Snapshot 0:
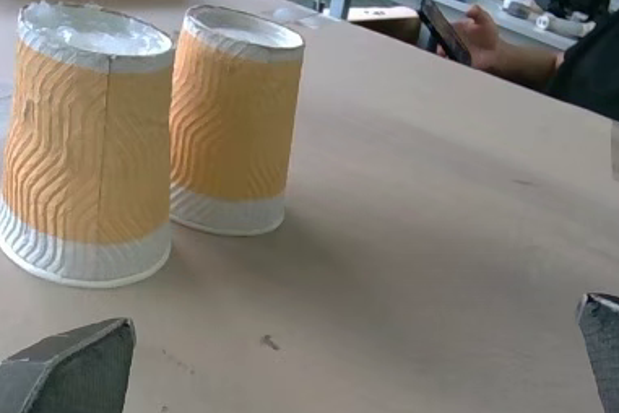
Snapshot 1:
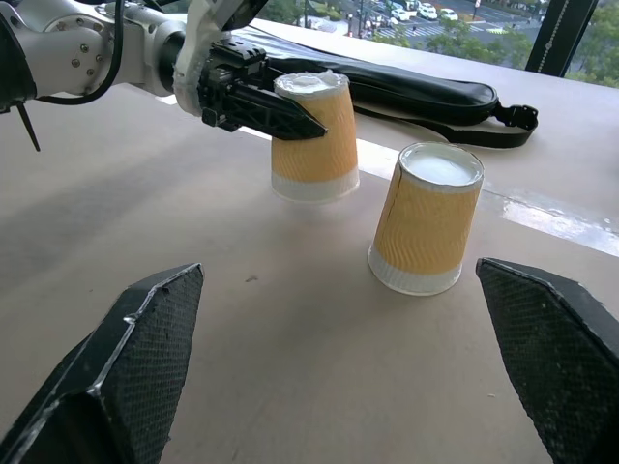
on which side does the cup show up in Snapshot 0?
Left.
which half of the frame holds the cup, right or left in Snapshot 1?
Right.
